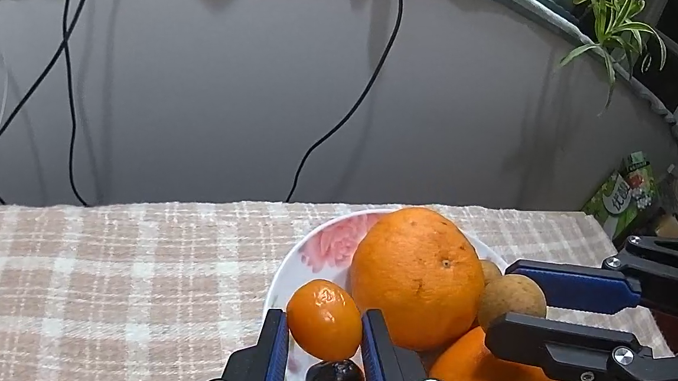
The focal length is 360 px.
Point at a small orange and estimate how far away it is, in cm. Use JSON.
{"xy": [323, 318], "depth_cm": 11.2}
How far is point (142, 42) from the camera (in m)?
0.256
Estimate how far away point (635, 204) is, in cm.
57.3
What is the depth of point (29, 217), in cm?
17.2
